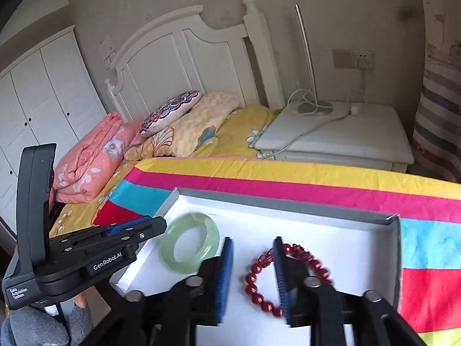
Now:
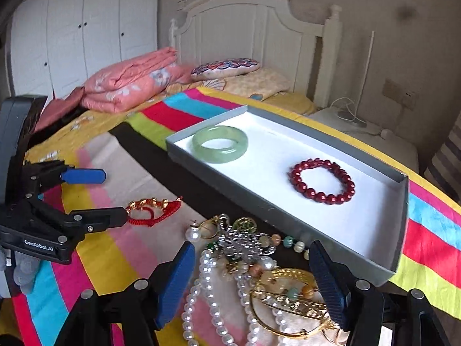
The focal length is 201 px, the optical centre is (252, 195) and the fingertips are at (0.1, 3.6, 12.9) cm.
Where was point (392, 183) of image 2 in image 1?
[380, 228]
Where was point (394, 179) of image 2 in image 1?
[381, 223]
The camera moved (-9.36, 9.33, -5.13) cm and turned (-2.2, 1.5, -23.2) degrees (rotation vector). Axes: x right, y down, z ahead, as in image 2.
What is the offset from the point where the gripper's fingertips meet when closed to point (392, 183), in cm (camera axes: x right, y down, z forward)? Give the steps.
Match in image 1: (380, 228)
Lens distortion: too large to triangulate
Depth ≈ 23.0 cm
Right of the camera ≈ 19.6 cm
Down from the camera ≈ -1.6 cm
Offset = (right, down, depth) - fingertips = (19.6, -1.6, 23.0) - (0.1, 3.6, 12.9) = (19.5, -5.2, 10.1) cm
Between the fingers? no
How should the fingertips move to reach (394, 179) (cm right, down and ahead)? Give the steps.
Match in image 1: (381, 223)
Lens distortion: too large to triangulate
Depth ≈ 22.8 cm
Right of the camera ≈ 19.9 cm
Down from the camera ≈ -2.2 cm
Offset = (right, down, depth) - fingertips = (19.9, -2.2, 22.8) - (0.1, 3.6, 12.9) = (19.8, -5.8, 9.9) cm
Between the fingers? no
